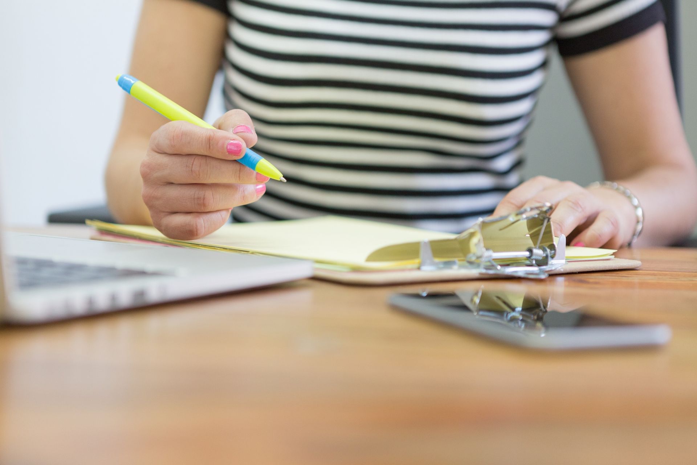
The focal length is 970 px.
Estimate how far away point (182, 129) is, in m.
0.529
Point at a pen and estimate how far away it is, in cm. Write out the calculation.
Pixel: (189, 116)
Edge pixels: (116, 76), (285, 180)
Size in the image = √((285 - 116)² + (180 - 76)²) = 198 px
True size ≈ 11.5 cm
Distance = focal length × true size / size in the image = 970 × 11.5 / 198 = 56.3 cm
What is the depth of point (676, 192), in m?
0.733
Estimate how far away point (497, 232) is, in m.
0.477
